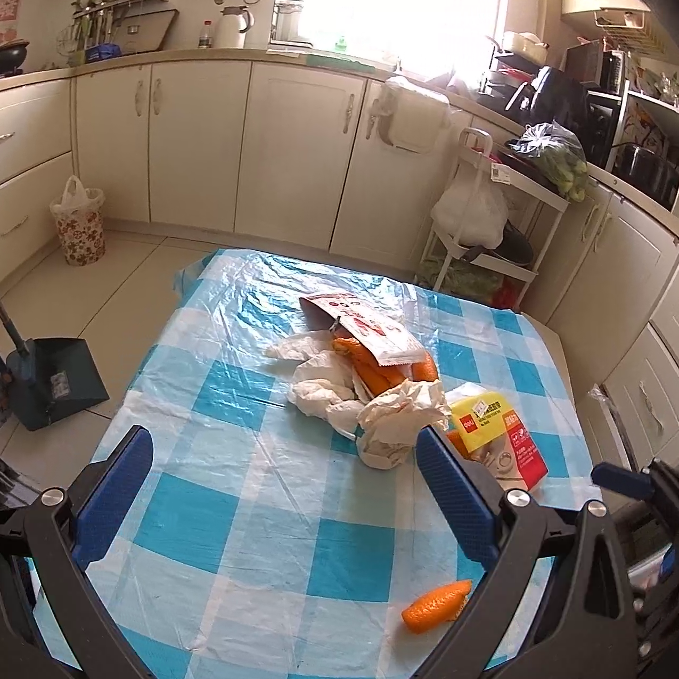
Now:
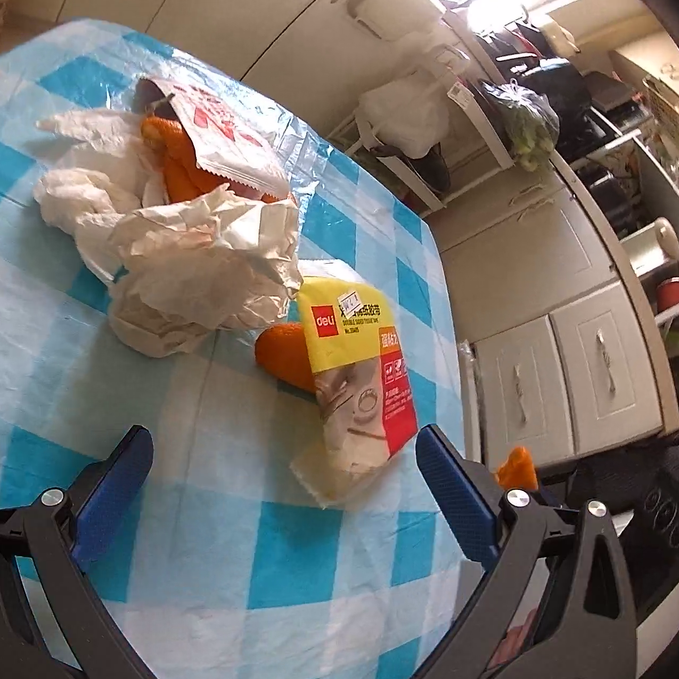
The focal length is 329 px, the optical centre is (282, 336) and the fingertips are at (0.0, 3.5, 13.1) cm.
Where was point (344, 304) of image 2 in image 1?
[477, 410]
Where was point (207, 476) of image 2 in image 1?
[425, 524]
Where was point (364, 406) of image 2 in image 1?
[503, 463]
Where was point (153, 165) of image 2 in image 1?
[348, 365]
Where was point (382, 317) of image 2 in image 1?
[502, 407]
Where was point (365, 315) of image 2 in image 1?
[491, 411]
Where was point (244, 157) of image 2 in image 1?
[397, 346]
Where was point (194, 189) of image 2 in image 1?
[379, 376]
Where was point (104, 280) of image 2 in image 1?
[349, 437]
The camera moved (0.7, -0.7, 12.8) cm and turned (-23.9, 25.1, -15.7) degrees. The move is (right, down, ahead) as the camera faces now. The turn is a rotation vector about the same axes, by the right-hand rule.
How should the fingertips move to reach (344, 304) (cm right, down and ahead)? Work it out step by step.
Same point in image 1: (477, 410)
Lens distortion: too large to triangulate
Estimated depth ≈ 16.6 cm
Right of the camera = (x - centre x) · depth / focal length = (344 - 282) · 16.6 / 329 = 3.1 cm
Down from the camera = (y - centre y) · depth / focal length = (304 - 336) · 16.6 / 329 = -1.6 cm
From the fingertips = (right, down, depth) - fingertips = (3.1, -1.6, 16.6) - (0.0, 3.5, 13.1) = (3.1, -5.1, 3.5) cm
Is that point where the fingertips would close? no
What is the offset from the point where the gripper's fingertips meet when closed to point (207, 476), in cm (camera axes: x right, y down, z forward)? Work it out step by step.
Same point in image 1: (425, 524)
Lens distortion: too large to triangulate
Estimated depth ≈ 12.6 cm
Right of the camera ≈ -3.1 cm
Down from the camera ≈ 5.8 cm
From the fingertips = (right, down, depth) - fingertips = (-3.1, 5.8, 12.6) - (0.0, 3.5, 13.1) = (-3.1, 2.3, -0.5) cm
Is that point where the fingertips would close? no
